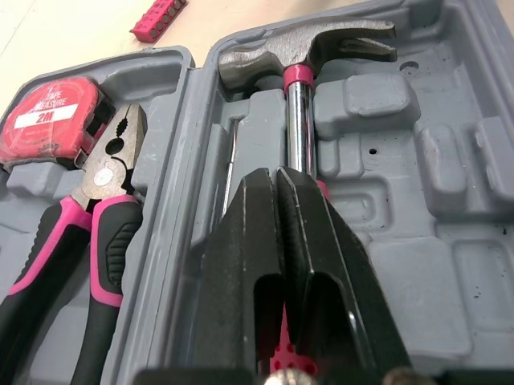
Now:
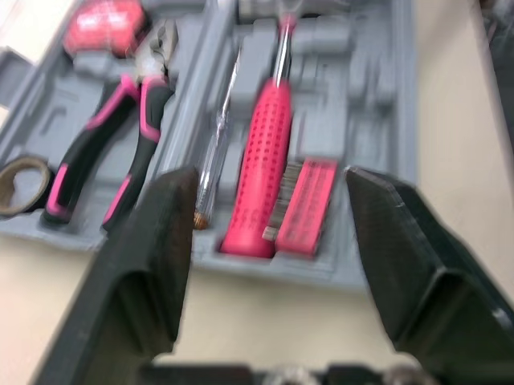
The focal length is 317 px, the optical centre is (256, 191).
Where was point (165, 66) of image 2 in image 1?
[127, 180]
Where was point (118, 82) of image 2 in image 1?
[60, 211]
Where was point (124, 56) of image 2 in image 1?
[73, 167]
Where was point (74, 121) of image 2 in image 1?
[11, 265]
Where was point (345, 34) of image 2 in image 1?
[395, 97]
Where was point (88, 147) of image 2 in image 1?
[13, 326]
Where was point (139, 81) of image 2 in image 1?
[90, 207]
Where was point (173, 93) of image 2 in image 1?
[139, 221]
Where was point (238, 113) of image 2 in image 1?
hidden
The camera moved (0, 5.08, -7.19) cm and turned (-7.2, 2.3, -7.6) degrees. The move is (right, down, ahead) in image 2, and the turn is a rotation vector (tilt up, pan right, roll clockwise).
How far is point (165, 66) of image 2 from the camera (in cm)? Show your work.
In image 1: (127, 180)
Lens distortion: small
Without the rotation = (127, 180) rotated by (7.2, -2.3, 7.6) degrees = (115, 121)
Shift in y = 121 − 66 = 55 px
Pixels from centre = 121 − 191 = -70 px
Depth = (focal length × move down − pixels from centre × move ahead) ÷ shift = (317 × 5.08 − (-70) × (-7.19)) ÷ 55 = (1610.36 − 503.3) ÷ 55 = 1107.06 ÷ 55 = 20.1 cm
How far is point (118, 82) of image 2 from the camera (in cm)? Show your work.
In image 1: (60, 211)
Lens distortion: small
Without the rotation = (60, 211) rotated by (7.2, -2.3, 7.6) degrees = (43, 143)
Shift in x = 43 − 118 = -75 px
Pixels from centre = 43 − 256 = -213 px
Depth = (focal length × move right − pixels from centre × move ahead) ÷ shift = (317 × 0 − (-213) × (-7.19)) ÷ (-75) = (0 − 1531.47) ÷ (-75) = -1531.47 ÷ (-75) = 20.4 cm
